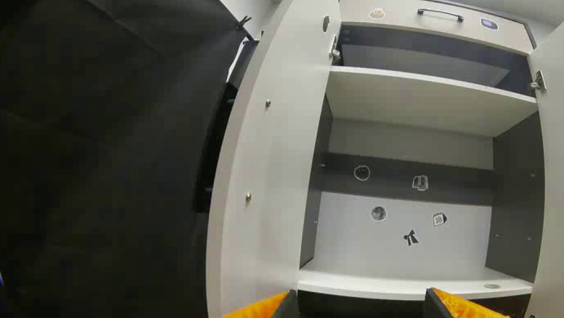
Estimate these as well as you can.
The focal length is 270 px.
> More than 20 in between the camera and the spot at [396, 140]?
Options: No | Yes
Yes
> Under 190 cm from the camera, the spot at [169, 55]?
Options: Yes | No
Yes
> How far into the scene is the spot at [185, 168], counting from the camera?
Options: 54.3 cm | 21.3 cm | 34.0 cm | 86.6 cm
86.6 cm
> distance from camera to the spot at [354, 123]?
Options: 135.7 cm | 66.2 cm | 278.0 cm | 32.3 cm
66.2 cm
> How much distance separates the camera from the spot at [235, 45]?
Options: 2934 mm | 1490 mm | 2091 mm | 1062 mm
1062 mm
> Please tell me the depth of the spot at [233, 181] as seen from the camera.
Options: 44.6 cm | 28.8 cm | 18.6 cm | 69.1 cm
18.6 cm
